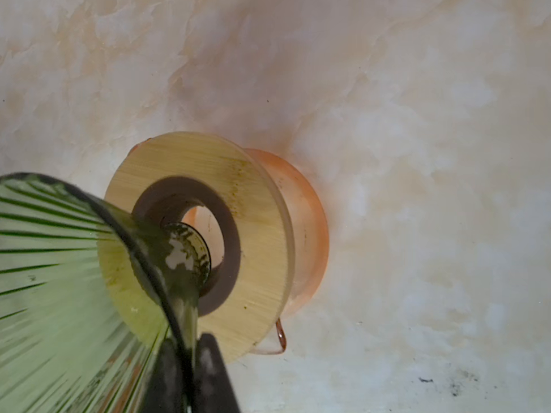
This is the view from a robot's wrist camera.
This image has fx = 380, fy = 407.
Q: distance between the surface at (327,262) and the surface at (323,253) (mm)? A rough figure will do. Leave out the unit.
8
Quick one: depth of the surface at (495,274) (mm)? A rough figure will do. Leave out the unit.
239
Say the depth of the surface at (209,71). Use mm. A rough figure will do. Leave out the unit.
269
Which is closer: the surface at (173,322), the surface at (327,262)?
surface at (173,322)
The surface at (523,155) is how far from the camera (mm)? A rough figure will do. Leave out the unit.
230
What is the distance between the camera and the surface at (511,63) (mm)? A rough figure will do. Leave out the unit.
226
